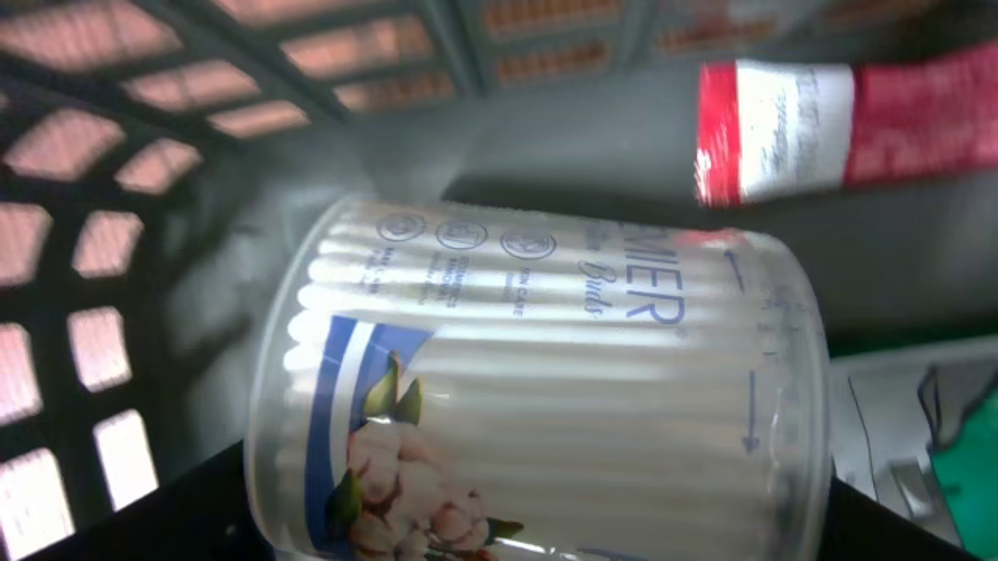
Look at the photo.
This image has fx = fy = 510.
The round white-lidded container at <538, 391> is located 3.5 centimetres from the end effector's fingertips.
